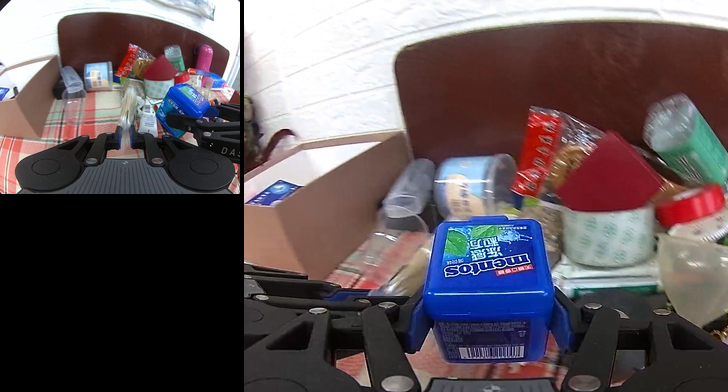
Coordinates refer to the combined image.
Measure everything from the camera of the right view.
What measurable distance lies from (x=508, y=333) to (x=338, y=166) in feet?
1.14

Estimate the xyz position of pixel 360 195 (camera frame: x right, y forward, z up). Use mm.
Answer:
(-175, 421, 2)

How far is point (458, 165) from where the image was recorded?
398 millimetres

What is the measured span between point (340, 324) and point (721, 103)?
1.321ft

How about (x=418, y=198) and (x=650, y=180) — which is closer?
(x=650, y=180)

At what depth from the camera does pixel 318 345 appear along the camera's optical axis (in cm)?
6.5

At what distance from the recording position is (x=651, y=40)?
0.29m

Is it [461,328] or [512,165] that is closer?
[461,328]

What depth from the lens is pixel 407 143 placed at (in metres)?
0.51

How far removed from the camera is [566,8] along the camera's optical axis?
13.14 inches

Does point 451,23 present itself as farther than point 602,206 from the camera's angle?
Yes

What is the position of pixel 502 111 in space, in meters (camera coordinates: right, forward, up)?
(0.022, 0.407, 0.111)

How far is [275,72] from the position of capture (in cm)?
56.1

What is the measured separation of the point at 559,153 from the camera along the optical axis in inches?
13.41

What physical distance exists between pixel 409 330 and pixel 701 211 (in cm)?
25.7

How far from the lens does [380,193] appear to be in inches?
18.08

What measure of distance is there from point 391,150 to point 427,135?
0.205ft
